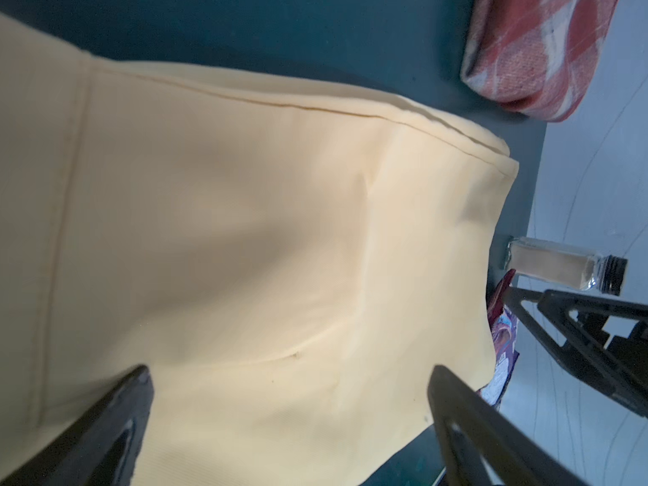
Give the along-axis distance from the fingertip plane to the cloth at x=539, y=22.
For the fingertips to be even with the cloth at x=539, y=22, the arm must advance 6.9 inches.
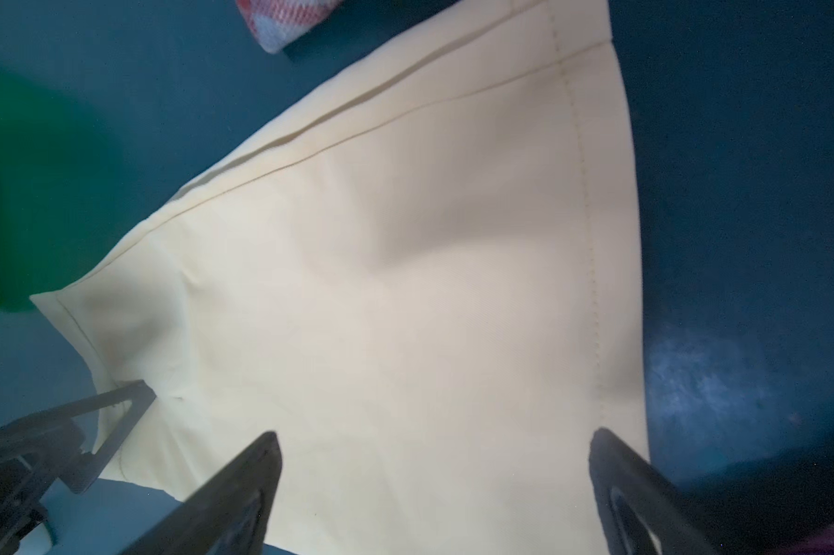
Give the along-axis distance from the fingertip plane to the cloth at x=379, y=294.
For the fingertips to be even with the cloth at x=379, y=294, the arm must advance 2.6 inches.
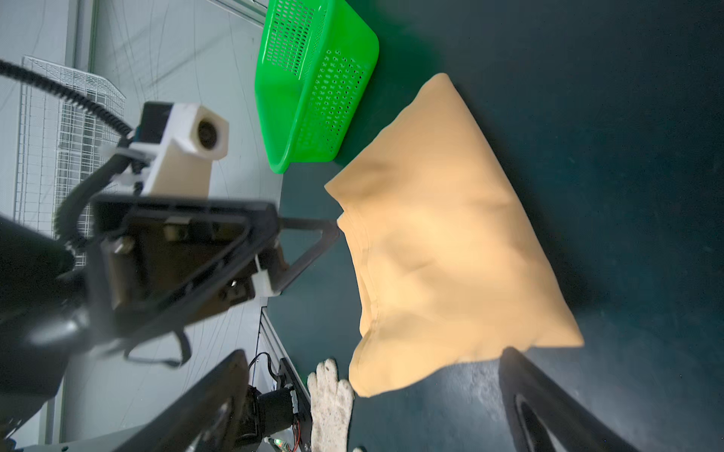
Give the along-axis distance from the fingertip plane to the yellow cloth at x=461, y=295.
For the fingertips to be even with the yellow cloth at x=461, y=295, the arm must advance 3.2 inches.
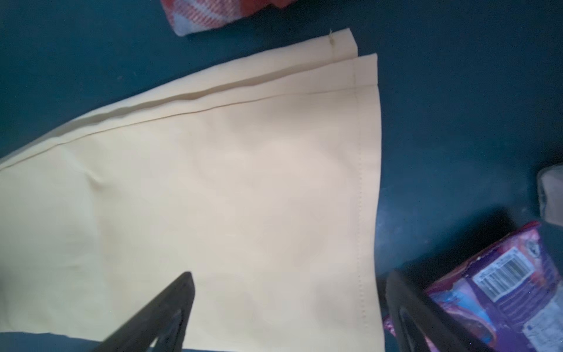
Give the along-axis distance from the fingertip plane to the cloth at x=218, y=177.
For the fingertips to be even with the cloth at x=218, y=177, the arm must advance 3.4 inches.
